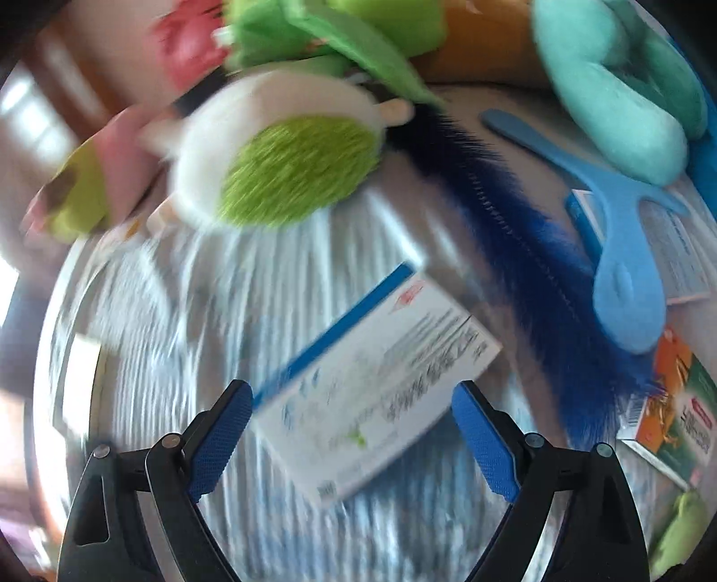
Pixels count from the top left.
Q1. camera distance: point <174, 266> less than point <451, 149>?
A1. Nope.

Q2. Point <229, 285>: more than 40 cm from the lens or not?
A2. Nope.

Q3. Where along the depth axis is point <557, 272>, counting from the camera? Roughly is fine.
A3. 13 cm.

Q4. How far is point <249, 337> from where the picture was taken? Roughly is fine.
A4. 16 cm.

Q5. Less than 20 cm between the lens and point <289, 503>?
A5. Yep.

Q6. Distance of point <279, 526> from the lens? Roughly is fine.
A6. 11 cm.

